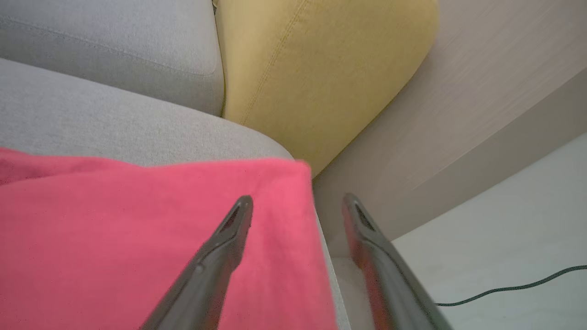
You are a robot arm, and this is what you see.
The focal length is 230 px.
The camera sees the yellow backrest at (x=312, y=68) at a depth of 38.7 cm.
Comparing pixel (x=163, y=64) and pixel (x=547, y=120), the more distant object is pixel (x=163, y=64).
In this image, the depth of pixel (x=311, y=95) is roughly 42.3 cm.
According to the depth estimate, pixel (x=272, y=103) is 43.3 cm from the camera.
